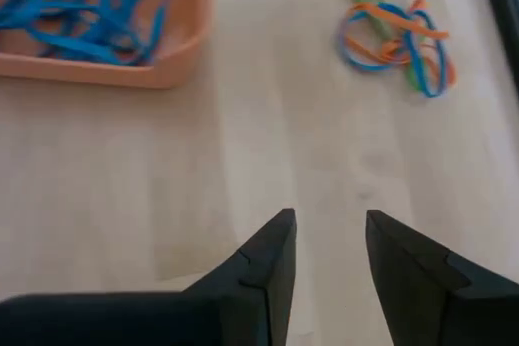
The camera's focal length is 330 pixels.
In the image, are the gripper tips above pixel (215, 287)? Yes
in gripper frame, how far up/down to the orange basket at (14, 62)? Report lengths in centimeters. up by 4.9
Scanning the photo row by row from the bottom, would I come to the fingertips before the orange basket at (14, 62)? Yes
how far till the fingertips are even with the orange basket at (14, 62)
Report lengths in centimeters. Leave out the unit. 7.2
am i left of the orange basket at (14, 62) No
